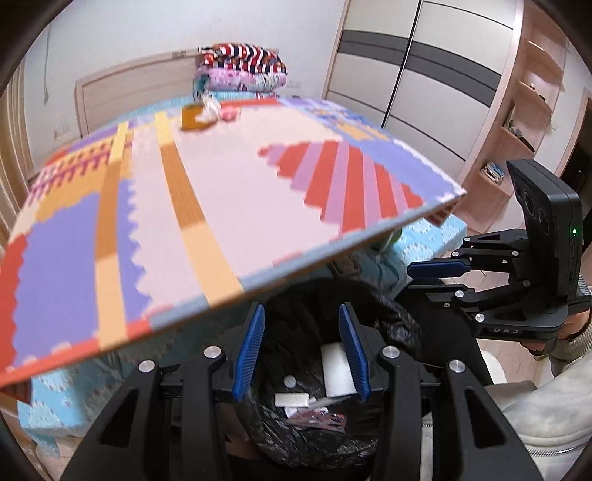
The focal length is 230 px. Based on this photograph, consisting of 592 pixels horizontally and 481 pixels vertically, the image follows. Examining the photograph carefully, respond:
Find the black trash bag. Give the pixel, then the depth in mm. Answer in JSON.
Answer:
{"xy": [326, 440], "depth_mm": 194}

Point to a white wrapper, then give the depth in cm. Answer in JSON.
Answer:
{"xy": [292, 399], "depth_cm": 32.7}

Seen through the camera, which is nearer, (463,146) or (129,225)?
(129,225)

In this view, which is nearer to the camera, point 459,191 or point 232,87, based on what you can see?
point 459,191

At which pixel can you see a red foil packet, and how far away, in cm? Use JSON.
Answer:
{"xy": [318, 420], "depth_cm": 28.6}

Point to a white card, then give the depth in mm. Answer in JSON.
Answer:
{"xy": [335, 366], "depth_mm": 364}

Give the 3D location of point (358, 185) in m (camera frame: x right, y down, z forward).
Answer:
(0.072, -0.085, 0.274)

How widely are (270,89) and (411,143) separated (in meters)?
1.220

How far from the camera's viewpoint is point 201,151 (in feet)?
0.870

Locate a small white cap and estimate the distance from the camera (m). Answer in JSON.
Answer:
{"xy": [289, 381], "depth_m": 0.346}

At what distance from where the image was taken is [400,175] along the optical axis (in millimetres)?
325

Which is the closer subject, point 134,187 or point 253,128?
point 134,187

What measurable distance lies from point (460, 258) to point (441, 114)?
1764mm

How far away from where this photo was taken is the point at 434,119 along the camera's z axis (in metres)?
1.311

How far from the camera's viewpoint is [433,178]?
0.358 metres

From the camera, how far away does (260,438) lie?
16.3 centimetres

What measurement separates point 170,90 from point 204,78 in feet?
1.200

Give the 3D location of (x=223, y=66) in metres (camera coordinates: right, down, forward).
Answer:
(-0.532, -1.264, 1.076)

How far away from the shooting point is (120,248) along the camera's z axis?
149 millimetres

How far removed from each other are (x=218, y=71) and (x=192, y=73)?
467 millimetres

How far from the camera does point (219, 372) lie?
0.068 m

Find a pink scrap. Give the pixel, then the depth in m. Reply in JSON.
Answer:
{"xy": [229, 113], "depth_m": 0.340}

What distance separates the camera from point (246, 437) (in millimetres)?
181
